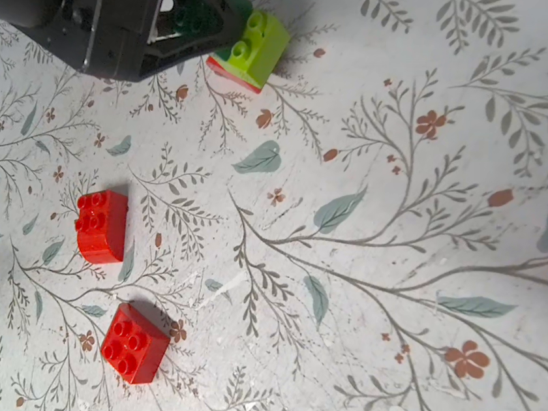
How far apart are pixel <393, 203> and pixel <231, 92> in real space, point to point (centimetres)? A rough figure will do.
That's roughly 13 cm.
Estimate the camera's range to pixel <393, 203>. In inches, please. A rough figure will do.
About 9 in.
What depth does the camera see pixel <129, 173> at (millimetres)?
Roughly 330 mm.
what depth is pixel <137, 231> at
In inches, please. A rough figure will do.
12 in or so.
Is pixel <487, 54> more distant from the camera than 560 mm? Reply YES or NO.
NO
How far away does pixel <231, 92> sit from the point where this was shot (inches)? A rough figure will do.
Close to 12 in.
